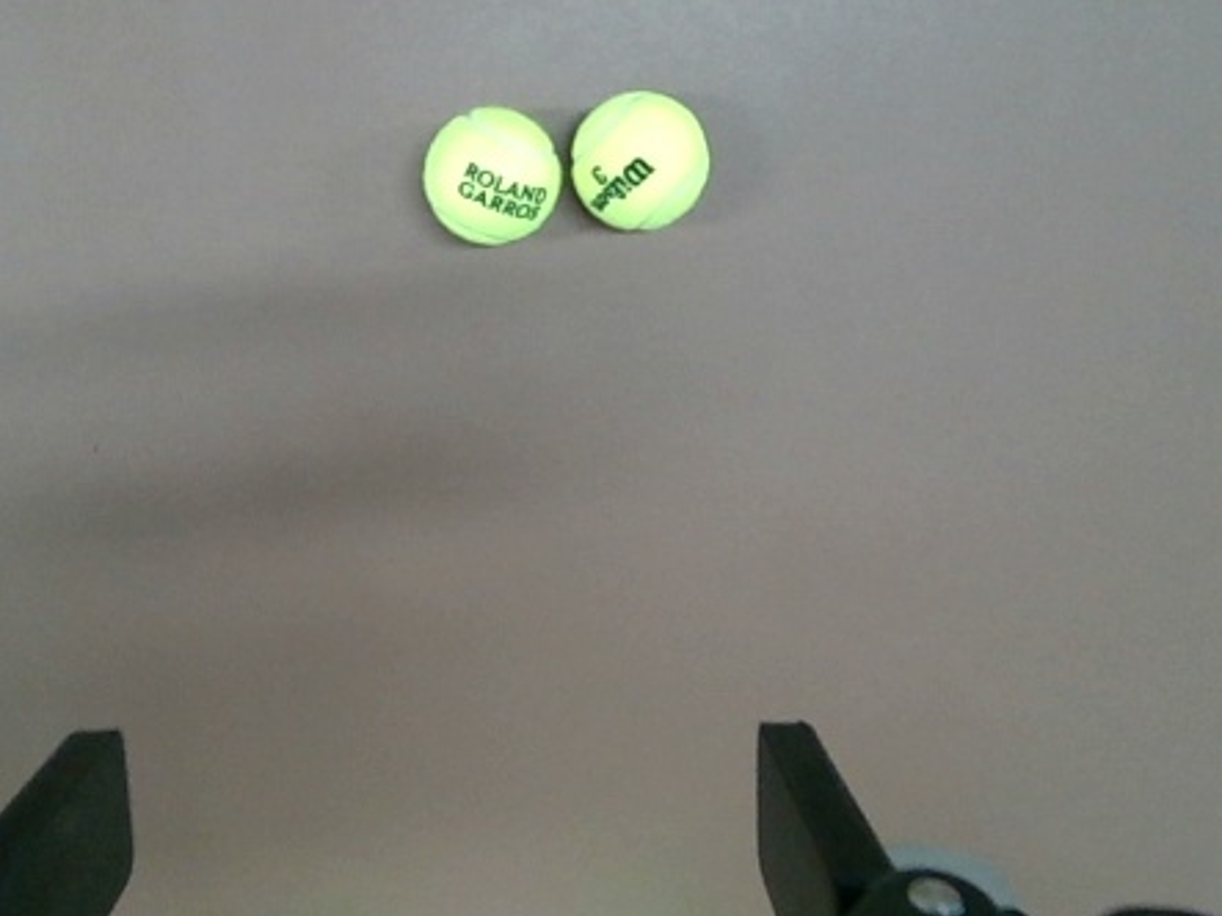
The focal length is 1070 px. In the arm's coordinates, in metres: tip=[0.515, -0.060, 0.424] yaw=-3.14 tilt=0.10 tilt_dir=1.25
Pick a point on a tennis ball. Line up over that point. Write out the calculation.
Tennis ball: pixel (638, 150)
Where the gripper would land: (510, 303)
Gap right in the picture ≈ 0.062 m
Gap up in the picture ≈ 0.082 m
Picture right, in the arm's axes = (cos(yaw), sin(yaw)) = (cos(-3.14), sin(-3.14)) = (-1.000, -0.002)
Picture up, in the arm's axes = (-sin(yaw), cos(yaw)) = (0.002, -1.000)
Move = gap right × picture right + gap up × picture up = 0.062 × (-1.000, -0.002) + 0.082 × (0.002, -1.000) = (-0.062, -0.082) m
Goal = tip + move = (0.515, -0.060) + (-0.062, -0.082) = (0.453, -0.142) m
Length of the move = √((-0.062)² + (-0.082)²) = 0.103 m
Lined up before the move (within 0.02 m)? 0.103 ≥ 0.02, so no
